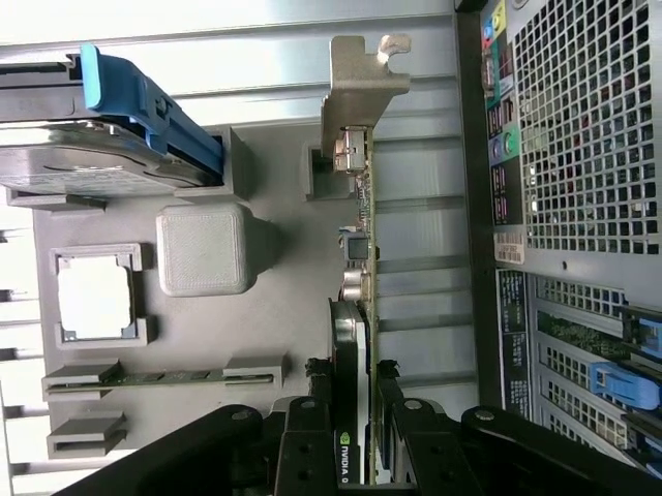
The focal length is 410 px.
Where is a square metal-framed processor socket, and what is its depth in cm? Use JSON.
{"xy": [99, 317], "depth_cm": 25.0}
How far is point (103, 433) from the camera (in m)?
0.245
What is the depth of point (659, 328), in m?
0.128
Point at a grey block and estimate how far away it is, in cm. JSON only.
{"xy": [90, 433], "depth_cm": 24.5}
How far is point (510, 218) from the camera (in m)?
0.231
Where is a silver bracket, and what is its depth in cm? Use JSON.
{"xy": [364, 87], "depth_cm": 11.2}
